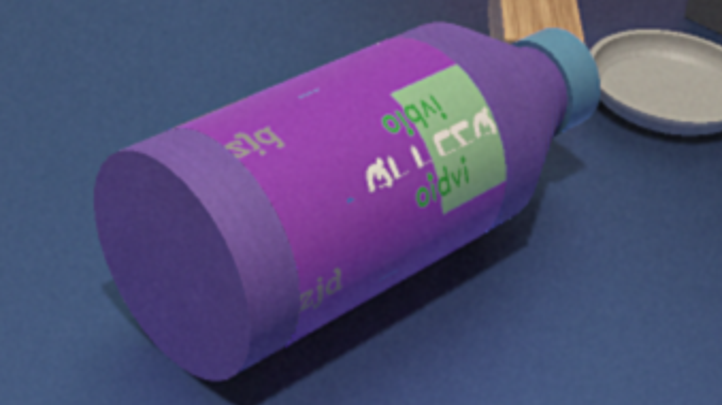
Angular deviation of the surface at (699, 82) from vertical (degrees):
90
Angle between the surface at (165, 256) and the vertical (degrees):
0
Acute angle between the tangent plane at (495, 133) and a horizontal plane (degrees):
56
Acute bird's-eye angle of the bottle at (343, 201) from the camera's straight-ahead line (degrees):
44
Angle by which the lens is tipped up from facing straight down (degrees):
54
